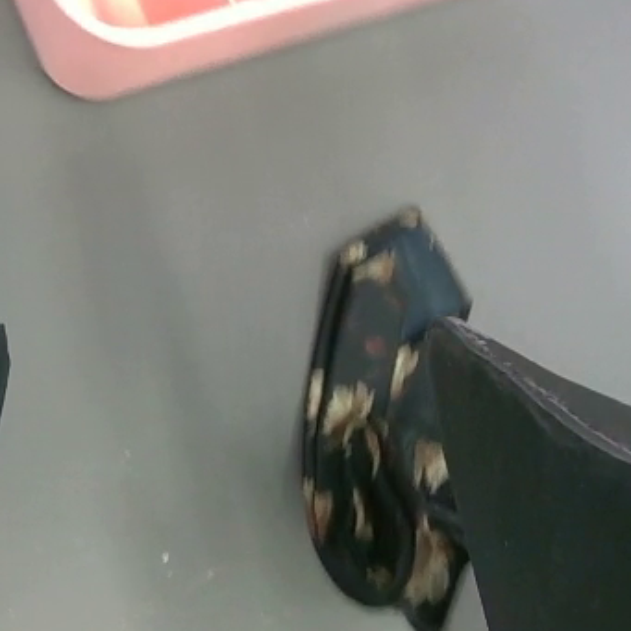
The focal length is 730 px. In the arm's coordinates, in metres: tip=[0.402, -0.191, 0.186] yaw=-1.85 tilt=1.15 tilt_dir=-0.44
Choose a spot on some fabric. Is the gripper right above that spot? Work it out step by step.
Fabric: pixel (382, 520)
Where the gripper would land: (79, 381)
Error right in the picture: about 0.123 m
Error up in the picture: about -0.055 m
Picture right, in the arm's axes = (cos(yaw), sin(yaw)) = (cos(-1.85), sin(-1.85)) = (-0.276, -0.961)
Picture up, in the arm's axes = (-sin(yaw), cos(yaw)) = (0.961, -0.276)
Move = error right * picture right + error up * picture up = 0.123 * (-0.276, -0.961) + (-0.055) * (0.961, -0.276) = (-0.087, -0.103) m
Target = tip + move = (0.402, -0.191) + (-0.087, -0.103) = (0.315, -0.294) m
Distance to move = sqrt((-0.087)^2 + (-0.103)^2) = 0.135 m
Lined up (within 0.02 m)? 0.135 >= 0.02, so no
